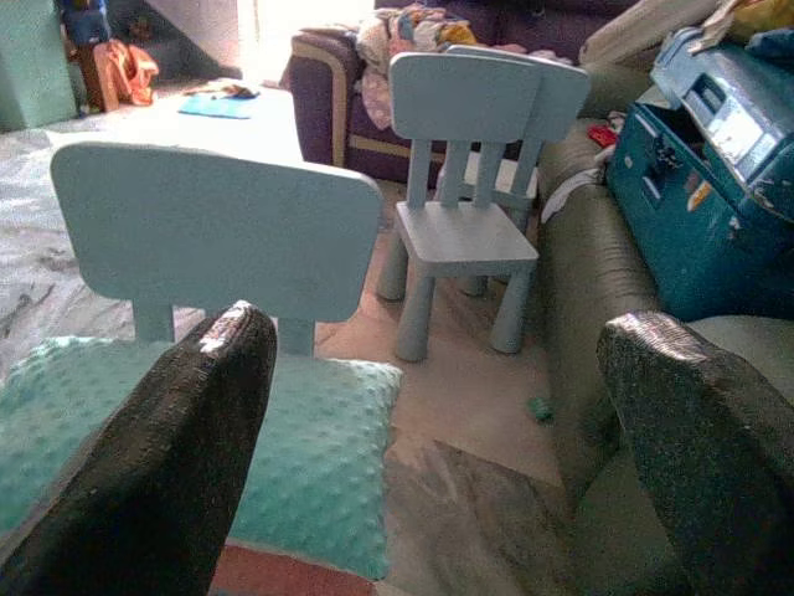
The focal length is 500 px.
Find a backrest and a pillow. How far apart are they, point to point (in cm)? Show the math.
Backrest: at (171, 226), depth ≈ 60.6 cm
Pillow: at (313, 496), depth ≈ 46.5 cm
Difference across the image ≈ 33.0 cm
Depth difference = 60.6 − 46.5 = 14.1 cm
Distance = √(difference across the image² + depth difference²) = √(33.0² + 14.1²) = 35.9 cm
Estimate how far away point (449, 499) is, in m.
1.004
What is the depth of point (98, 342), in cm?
60.7
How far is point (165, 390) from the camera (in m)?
0.066
